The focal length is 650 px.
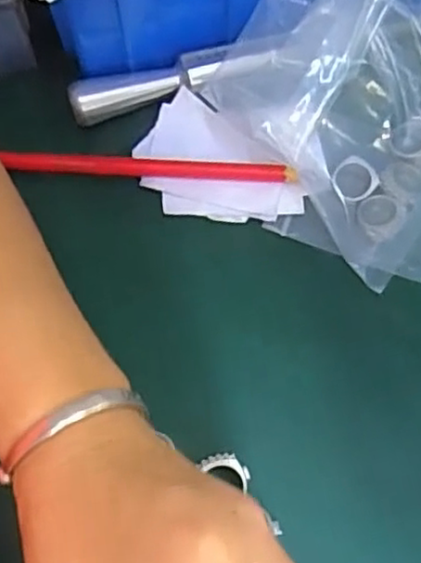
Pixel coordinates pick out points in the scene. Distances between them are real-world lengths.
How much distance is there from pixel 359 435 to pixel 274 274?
3.54 inches

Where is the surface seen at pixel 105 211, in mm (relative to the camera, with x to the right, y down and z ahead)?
(-53, -35, 341)

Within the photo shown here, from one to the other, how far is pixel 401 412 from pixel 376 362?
0.089 feet

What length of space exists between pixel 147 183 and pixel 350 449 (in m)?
0.167

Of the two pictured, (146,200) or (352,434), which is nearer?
(352,434)

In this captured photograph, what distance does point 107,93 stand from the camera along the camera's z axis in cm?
34.6

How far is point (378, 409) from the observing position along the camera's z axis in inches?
12.02

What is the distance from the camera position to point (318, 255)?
33.0cm

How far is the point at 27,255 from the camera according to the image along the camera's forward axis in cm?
24.3

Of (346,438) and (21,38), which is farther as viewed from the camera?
(21,38)

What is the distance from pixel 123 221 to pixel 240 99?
0.275ft

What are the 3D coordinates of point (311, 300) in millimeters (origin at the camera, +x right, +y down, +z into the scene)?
(51, 10, 325)

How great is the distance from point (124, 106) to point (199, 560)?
24.9cm

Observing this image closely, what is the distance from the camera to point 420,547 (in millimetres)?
277

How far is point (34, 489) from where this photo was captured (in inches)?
7.85

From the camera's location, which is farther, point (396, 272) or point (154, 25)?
point (154, 25)

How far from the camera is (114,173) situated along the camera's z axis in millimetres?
343

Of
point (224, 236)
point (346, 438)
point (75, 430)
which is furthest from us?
point (224, 236)

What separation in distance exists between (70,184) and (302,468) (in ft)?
0.602

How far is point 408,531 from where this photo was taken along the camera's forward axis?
0.281 metres

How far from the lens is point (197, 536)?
6.71 inches

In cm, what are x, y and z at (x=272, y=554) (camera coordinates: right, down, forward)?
(1.8, 7.9, 18.2)

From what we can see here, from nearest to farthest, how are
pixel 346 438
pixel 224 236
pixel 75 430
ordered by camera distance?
pixel 75 430, pixel 346 438, pixel 224 236
